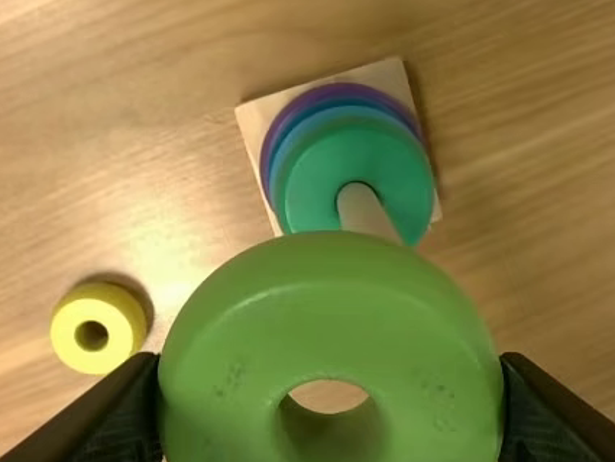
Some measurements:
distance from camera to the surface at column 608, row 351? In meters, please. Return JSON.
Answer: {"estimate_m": 0.327}
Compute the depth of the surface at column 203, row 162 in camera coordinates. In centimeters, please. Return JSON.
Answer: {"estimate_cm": 29.4}
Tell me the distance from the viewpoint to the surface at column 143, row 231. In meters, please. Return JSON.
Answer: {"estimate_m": 0.304}
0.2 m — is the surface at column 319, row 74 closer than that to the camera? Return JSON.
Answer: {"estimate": false}
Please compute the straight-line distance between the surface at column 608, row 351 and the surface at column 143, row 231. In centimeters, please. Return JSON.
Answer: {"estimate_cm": 27.1}
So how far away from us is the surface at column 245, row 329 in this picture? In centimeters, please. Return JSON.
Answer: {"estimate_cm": 8.5}
